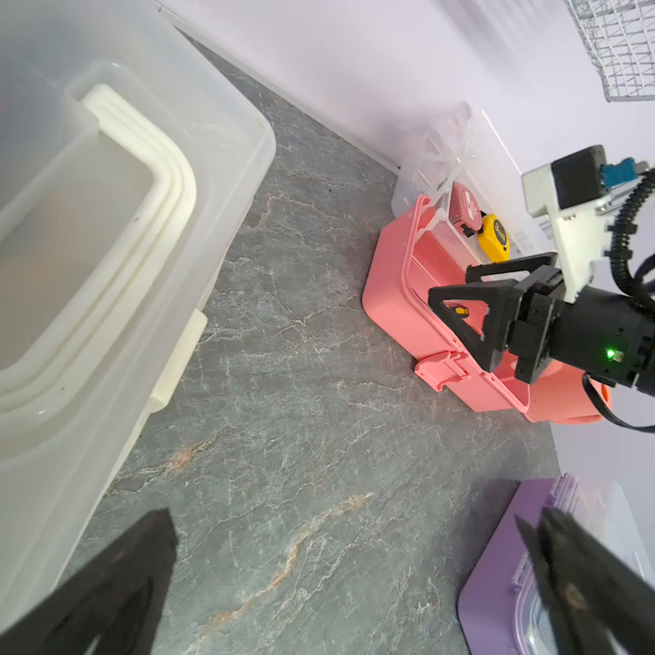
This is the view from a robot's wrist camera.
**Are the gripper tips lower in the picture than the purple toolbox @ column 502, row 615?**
no

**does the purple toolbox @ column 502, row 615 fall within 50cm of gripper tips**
yes

